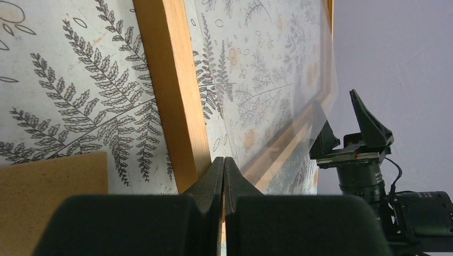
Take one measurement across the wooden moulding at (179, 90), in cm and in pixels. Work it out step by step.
True size: about 2.4 cm
Opposite edges: (155, 96), (197, 87)
Size in the image = sqrt((197 - 155)^2 + (96 - 87)^2) = 43 px
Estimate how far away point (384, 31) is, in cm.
47.5
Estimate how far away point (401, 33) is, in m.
0.46
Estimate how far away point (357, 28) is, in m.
0.50
